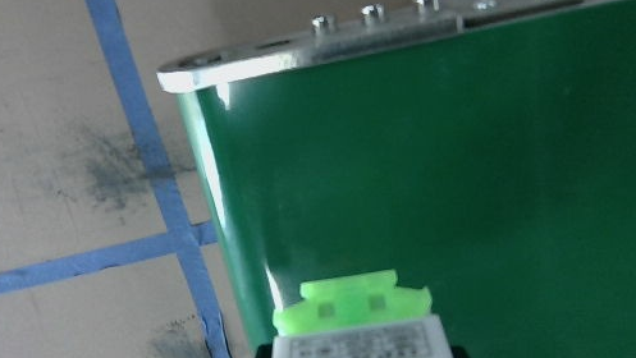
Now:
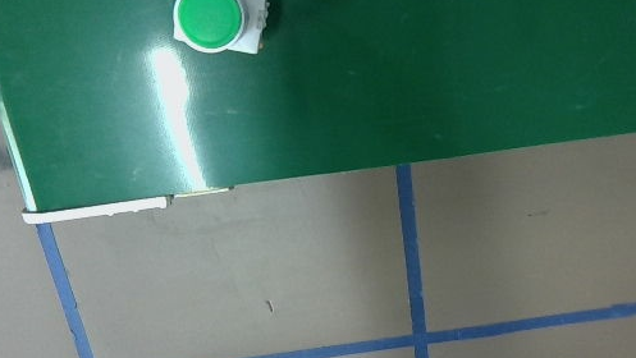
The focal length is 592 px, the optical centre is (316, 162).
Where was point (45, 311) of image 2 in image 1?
out of view
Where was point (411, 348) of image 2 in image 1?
out of view
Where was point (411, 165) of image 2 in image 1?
out of view
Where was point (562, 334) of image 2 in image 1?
out of view
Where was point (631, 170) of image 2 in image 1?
out of view
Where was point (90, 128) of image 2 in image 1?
out of view
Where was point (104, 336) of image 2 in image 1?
out of view
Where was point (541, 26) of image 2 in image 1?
out of view
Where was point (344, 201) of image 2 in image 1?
out of view
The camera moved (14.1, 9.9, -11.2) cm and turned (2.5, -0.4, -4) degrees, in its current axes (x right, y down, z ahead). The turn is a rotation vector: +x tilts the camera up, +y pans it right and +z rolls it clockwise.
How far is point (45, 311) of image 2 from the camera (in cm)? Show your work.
Match in image 1: out of view, so can't triangulate
Estimated depth ≈ 41.6 cm
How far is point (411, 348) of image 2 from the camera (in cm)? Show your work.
Match in image 1: out of view, so can't triangulate
Estimated depth ≈ 43.2 cm
